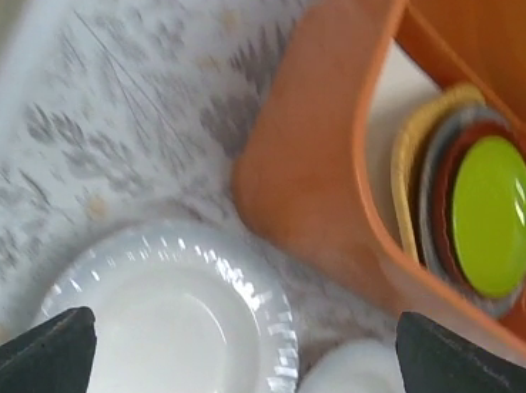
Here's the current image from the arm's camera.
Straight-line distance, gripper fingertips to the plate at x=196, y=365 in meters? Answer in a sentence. The distance from the fingertips to the plate at x=196, y=365 is 0.303 m.
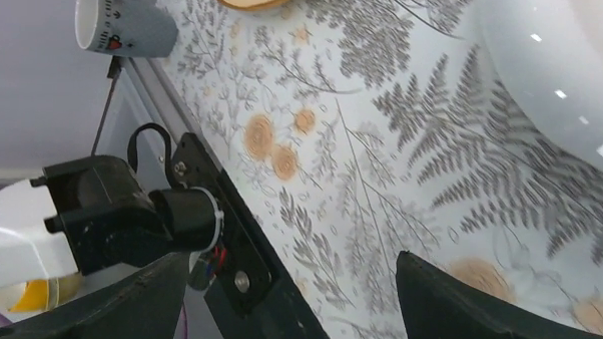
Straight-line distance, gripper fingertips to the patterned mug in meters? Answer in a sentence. The distance from the fingertips to the patterned mug is 0.355 m.
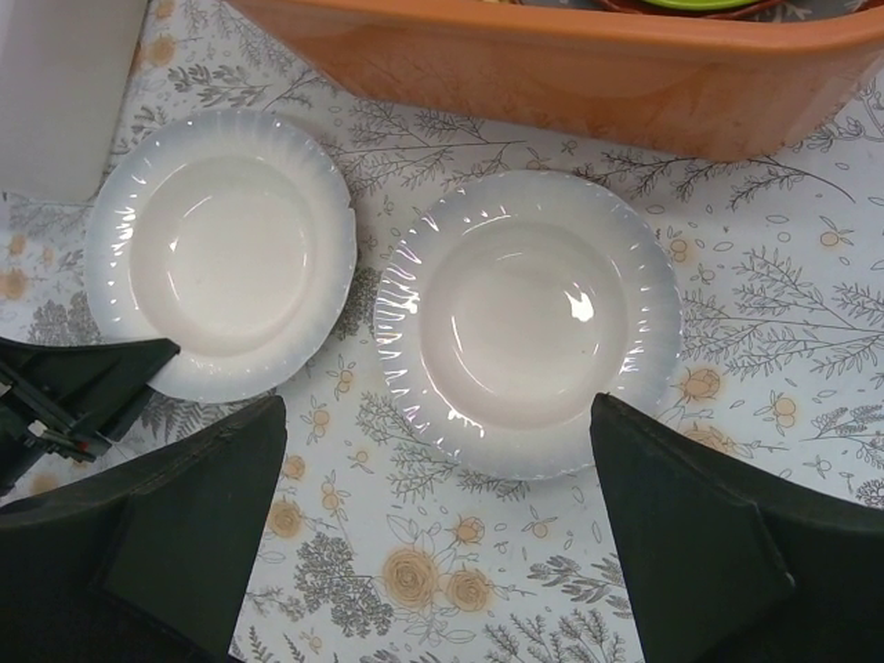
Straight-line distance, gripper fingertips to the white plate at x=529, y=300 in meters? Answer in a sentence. The distance from the fingertips to the white plate at x=529, y=300 is 0.207 m.
